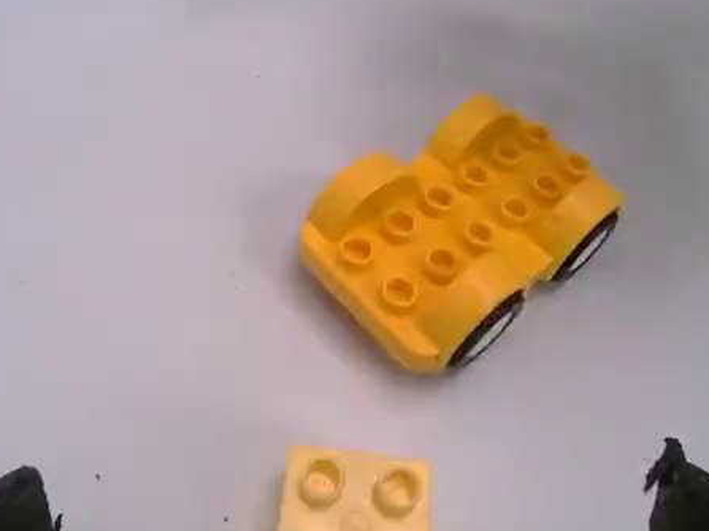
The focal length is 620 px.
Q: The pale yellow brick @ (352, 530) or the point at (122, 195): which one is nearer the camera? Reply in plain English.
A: Checking the pale yellow brick @ (352, 530) against the point at (122, 195), the one with less depth is the pale yellow brick @ (352, 530).
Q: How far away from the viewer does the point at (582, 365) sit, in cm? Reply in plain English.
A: The point at (582, 365) lies at roughly 18cm from the camera.
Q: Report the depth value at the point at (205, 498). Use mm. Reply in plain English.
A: The point at (205, 498) lies at roughly 144mm from the camera.
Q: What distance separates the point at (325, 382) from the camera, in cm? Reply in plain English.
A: The range from the camera to the point at (325, 382) is 17cm.
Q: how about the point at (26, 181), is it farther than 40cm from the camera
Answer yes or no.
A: no
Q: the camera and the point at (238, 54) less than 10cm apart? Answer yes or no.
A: no
